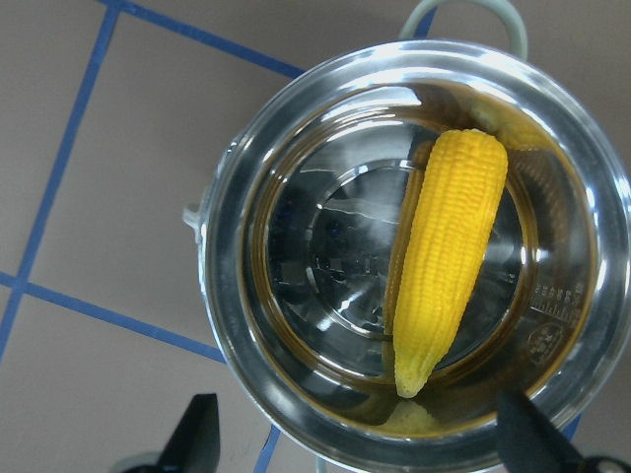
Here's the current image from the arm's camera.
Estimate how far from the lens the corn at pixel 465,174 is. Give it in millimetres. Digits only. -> 284
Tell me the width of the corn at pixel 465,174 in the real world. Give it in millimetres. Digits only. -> 46
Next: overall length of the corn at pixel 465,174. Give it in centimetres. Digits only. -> 17.8
